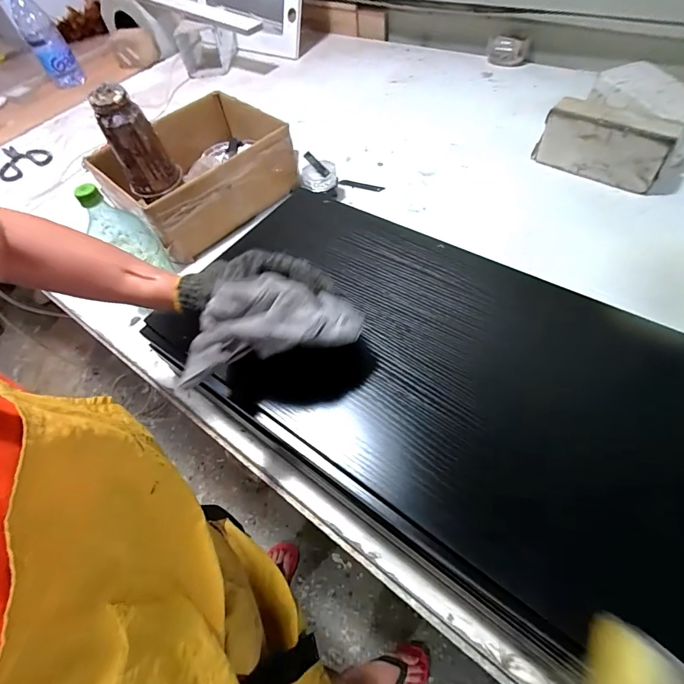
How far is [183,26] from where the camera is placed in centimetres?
124.0

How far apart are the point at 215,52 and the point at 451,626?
1.57 meters

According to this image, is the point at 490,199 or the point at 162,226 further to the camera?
the point at 490,199

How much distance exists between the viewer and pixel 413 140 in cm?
87.7

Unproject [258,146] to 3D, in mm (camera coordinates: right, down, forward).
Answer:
(-146, -344, 679)

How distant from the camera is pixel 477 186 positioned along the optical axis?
0.81 metres

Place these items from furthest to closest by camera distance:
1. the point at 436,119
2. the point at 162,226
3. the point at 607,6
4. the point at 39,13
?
the point at 39,13 → the point at 607,6 → the point at 436,119 → the point at 162,226

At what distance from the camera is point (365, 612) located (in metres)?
1.09

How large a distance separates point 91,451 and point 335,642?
3.712 feet

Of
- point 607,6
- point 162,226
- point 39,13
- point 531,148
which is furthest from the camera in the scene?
point 39,13

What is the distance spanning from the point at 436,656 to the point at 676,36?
5.449ft

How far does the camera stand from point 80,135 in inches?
45.80

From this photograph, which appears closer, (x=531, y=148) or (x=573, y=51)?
(x=531, y=148)

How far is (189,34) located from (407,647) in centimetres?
192.8

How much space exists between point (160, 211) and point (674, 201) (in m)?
0.89

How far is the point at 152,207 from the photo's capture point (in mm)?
647

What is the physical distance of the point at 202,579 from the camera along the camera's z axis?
308 mm

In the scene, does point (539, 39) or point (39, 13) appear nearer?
point (539, 39)

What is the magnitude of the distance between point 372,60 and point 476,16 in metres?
0.31

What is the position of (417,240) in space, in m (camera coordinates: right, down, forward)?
(0.099, -0.135, 0.512)

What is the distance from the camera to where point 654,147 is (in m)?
0.63

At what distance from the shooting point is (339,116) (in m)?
1.08

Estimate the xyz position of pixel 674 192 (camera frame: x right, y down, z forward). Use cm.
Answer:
(58.9, -26.4, 68.5)
